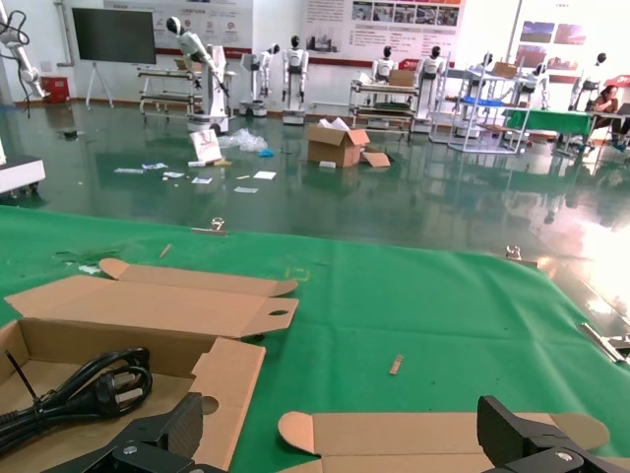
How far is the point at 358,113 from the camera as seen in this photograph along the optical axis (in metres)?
5.714

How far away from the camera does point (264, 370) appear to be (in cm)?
43.0

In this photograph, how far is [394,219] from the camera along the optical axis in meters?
3.082

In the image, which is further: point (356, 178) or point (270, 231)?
point (356, 178)

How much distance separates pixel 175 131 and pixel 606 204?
202.96 inches

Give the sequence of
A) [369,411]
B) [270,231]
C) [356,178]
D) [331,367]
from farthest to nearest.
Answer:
1. [356,178]
2. [270,231]
3. [331,367]
4. [369,411]

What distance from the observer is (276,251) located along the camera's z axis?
70.6 centimetres

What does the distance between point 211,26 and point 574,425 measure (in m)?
6.723

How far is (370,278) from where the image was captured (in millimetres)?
633

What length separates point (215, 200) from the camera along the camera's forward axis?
10.214ft

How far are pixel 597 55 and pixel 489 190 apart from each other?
9.698ft

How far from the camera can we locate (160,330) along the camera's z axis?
15.67 inches

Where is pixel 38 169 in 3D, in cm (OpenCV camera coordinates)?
(-205.8, -51.1, 282.2)

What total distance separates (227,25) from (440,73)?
3254mm

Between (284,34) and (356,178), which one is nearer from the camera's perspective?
(356,178)

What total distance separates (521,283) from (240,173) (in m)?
3.389

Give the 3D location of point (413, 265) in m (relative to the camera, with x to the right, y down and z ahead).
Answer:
(0.171, 0.047, 0.683)

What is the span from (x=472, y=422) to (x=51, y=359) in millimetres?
443

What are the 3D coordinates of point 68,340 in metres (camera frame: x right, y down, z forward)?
(-0.263, 0.107, 0.404)

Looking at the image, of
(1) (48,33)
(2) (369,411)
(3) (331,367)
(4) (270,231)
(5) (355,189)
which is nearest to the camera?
(2) (369,411)

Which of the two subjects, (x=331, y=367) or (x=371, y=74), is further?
(x=371, y=74)

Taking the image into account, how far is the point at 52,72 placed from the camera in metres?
5.782

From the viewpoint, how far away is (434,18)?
5429mm
